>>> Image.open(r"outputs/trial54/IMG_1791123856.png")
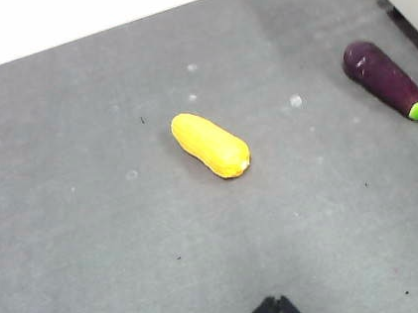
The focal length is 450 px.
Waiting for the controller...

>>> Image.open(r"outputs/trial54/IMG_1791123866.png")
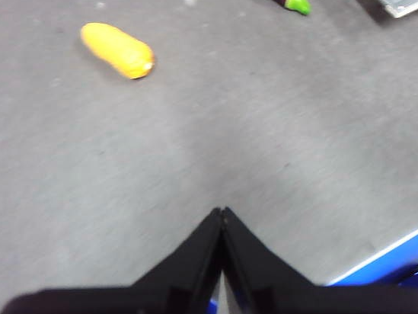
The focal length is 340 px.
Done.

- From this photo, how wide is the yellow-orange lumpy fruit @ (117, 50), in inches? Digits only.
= 1.9
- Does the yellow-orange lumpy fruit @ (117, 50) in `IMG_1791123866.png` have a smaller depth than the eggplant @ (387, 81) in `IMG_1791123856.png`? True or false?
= True
